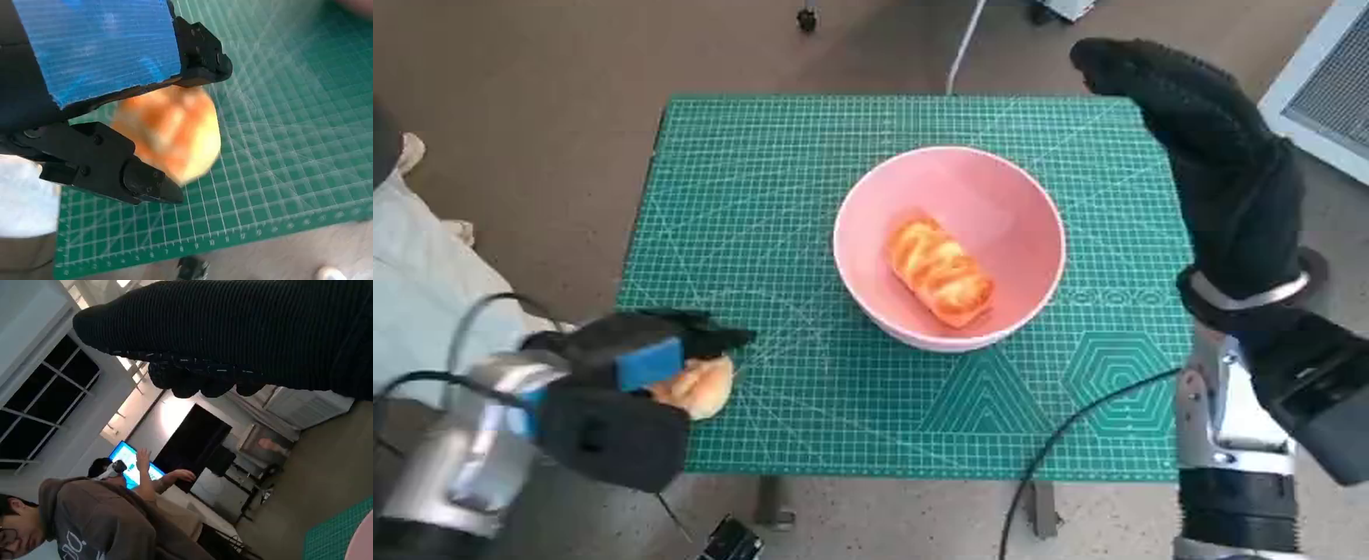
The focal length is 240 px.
Measured from the camera, the glove near (245,332) is 6.6 cm away.
The point at (190,386) is more remote from the camera than the point at (243,324) by 5.5 cm.
The z-distance from the camera to the point at (179,301) is 7.2 cm.
In terms of distance to the camera, between the point at (328,315) and the point at (44,490) the larger belongs to the point at (44,490).
From the lens, the point at (208,331) is about 7.0 cm away.
